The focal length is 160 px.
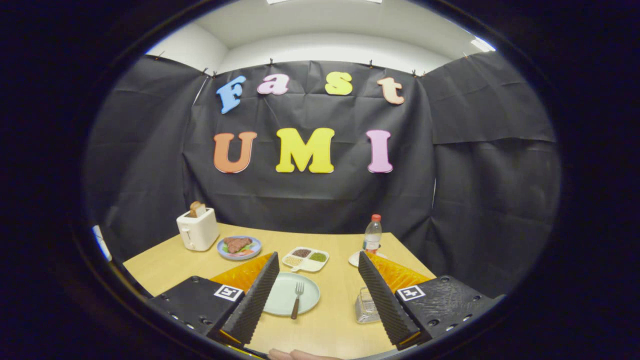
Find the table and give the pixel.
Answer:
(330,327)

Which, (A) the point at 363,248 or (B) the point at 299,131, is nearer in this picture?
(A) the point at 363,248

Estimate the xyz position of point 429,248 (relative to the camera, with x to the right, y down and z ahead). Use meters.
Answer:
(0.751, 0.532, 0.882)

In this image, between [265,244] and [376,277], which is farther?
[265,244]

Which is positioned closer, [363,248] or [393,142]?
[363,248]

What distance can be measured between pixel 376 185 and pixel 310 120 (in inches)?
25.04

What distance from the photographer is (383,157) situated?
97.7 centimetres

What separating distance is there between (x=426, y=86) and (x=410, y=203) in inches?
41.83

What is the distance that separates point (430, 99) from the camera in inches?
32.82

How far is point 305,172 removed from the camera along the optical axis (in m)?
0.988

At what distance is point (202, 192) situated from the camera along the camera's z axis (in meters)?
0.890

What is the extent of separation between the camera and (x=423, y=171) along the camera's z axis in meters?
0.930

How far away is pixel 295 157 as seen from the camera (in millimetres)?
976

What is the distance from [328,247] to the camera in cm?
69.0

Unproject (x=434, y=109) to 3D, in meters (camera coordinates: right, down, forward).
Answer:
(0.788, -0.611, 0.822)

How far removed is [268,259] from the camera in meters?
0.122

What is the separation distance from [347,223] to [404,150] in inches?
26.66

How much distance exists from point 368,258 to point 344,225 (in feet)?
3.001
